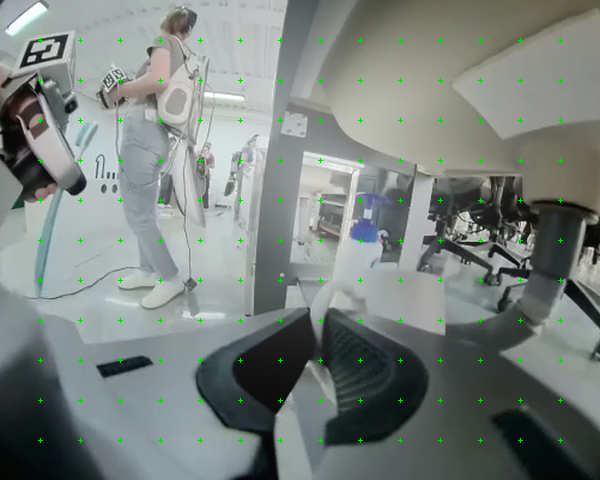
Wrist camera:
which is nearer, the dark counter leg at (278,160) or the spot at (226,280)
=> Should be the dark counter leg at (278,160).
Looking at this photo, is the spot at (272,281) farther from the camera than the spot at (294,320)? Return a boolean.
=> true
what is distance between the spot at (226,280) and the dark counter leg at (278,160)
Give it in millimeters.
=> approx 1030 mm
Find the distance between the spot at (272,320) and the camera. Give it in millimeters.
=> The camera is 97 mm from the spot at (272,320).
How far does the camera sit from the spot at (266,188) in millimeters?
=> 307 mm, roughly.
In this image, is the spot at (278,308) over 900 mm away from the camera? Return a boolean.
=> false
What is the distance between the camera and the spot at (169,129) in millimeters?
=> The depth is 636 mm.
